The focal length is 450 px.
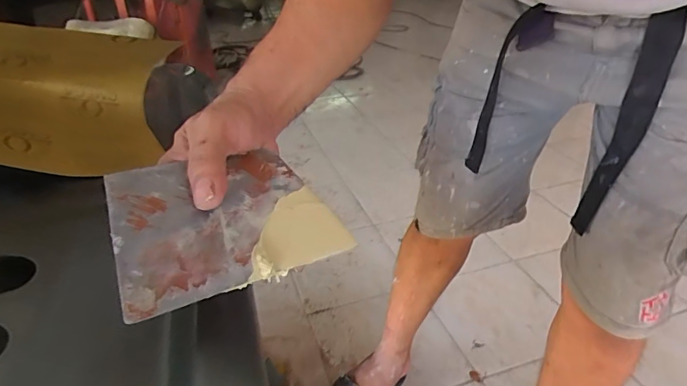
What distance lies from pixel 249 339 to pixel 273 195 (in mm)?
93

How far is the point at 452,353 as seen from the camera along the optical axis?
1.005 m

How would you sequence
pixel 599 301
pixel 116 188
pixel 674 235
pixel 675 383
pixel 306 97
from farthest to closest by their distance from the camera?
pixel 675 383
pixel 599 301
pixel 674 235
pixel 306 97
pixel 116 188

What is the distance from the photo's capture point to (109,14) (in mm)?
2109

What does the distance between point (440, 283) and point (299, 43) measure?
1.712 ft

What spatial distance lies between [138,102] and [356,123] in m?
1.564

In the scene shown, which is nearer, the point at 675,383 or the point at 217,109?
the point at 217,109

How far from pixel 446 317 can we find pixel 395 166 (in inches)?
39.48

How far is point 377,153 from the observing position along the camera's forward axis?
6.556ft

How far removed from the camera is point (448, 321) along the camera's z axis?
1102 millimetres

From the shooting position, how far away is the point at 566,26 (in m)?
0.478

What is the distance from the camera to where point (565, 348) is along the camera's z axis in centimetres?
57.8

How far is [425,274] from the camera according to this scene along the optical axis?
0.757 m

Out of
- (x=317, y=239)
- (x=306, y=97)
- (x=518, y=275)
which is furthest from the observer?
(x=518, y=275)

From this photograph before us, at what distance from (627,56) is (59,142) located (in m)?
0.552

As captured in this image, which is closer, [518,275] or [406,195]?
[518,275]

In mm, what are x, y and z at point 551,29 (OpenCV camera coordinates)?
(223, -176, 488)

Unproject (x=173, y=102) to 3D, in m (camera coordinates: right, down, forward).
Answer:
(-0.214, -0.115, 0.573)

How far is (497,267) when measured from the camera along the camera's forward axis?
4.166ft

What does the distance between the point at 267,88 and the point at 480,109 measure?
32.4cm

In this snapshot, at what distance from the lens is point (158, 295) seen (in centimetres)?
22.9

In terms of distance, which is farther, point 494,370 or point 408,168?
point 408,168

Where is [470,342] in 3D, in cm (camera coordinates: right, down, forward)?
(28.7, 33.9, 102.8)
